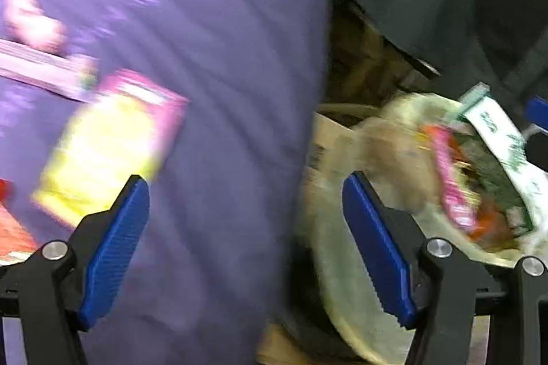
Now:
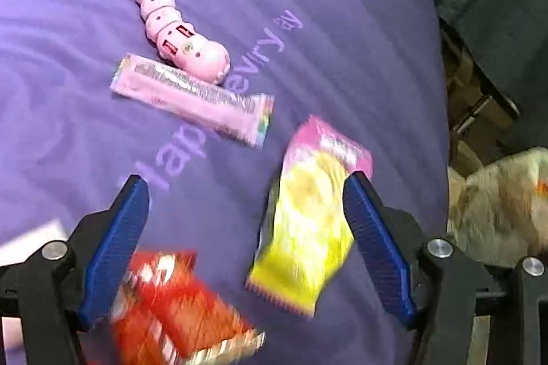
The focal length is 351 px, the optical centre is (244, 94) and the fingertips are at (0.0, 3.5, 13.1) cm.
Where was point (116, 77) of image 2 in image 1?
out of view
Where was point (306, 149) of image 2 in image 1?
[106, 94]
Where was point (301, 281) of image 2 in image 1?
[78, 198]
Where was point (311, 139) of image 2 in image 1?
[114, 87]
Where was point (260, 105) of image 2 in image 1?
[82, 65]
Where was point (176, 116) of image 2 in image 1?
[14, 80]
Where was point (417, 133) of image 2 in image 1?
[266, 87]
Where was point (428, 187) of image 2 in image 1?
[271, 136]
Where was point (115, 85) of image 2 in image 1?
out of view
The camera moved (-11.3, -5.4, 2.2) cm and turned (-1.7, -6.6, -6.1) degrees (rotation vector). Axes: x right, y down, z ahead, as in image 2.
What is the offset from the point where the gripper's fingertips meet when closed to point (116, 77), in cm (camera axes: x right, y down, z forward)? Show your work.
Match in image 1: out of view, so can't triangulate
Depth by eye ≈ 23.8 cm
Right of the camera ≈ -9.1 cm
Down from the camera ≈ -1.2 cm
From the fingertips = (right, down, depth) - fingertips = (-9.1, -1.2, 23.8) - (0.0, 3.5, 13.1) = (-9.1, -4.7, 10.7) cm
Would the fingertips close on that exact spot? no
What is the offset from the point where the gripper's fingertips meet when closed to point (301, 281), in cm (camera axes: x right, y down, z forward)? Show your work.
Match in image 1: (78, 198)
Lens distortion: too large to triangulate
Depth by eye ≈ 17.8 cm
Right of the camera ≈ 3.3 cm
Down from the camera ≈ 10.7 cm
From the fingertips = (right, down, depth) - fingertips = (3.3, 10.7, 17.8) - (0.0, 3.5, 13.1) = (3.3, 7.2, 4.7) cm
Would the fingertips close on that exact spot? no
